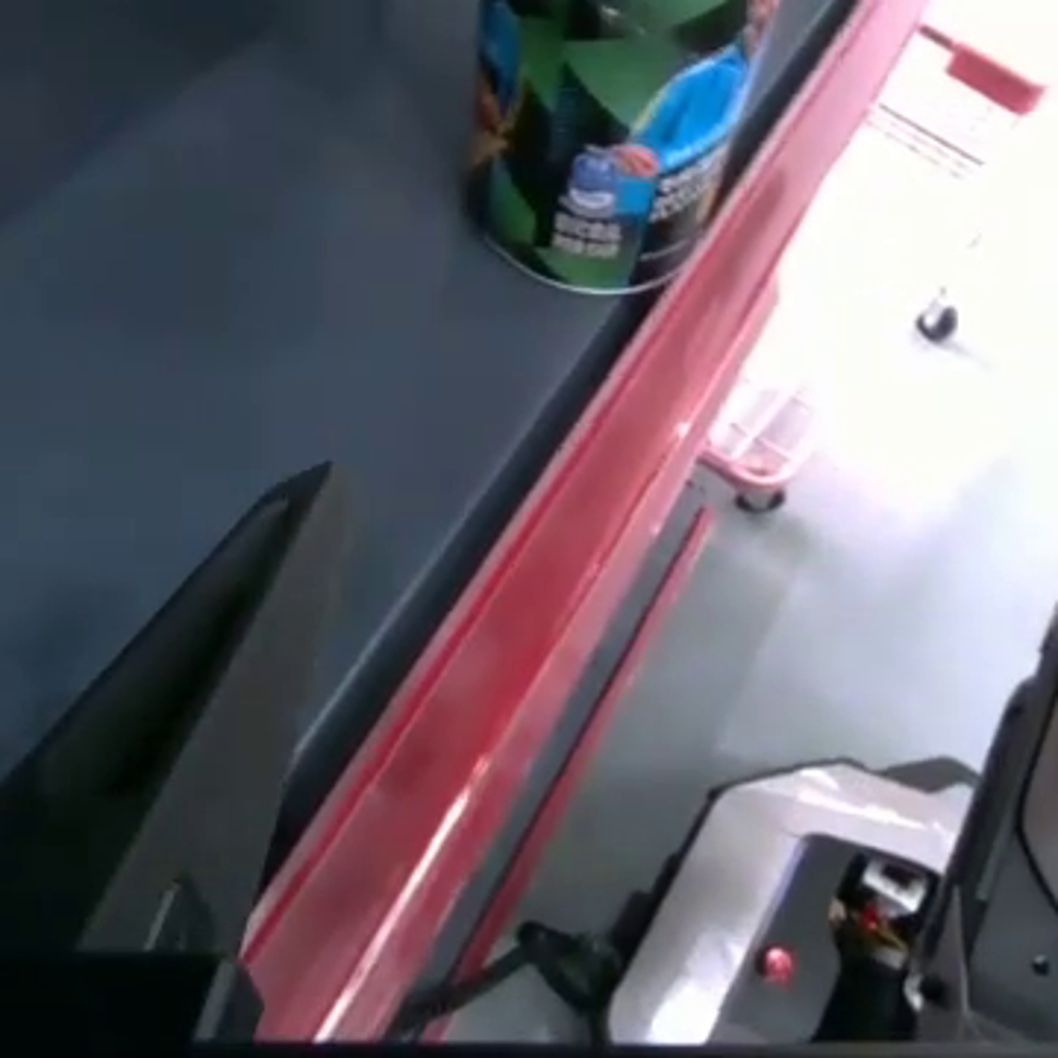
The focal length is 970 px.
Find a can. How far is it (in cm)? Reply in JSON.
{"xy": [615, 77], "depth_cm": 21.3}
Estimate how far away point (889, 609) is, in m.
1.363
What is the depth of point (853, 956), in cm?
96.1
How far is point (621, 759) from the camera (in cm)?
116.4
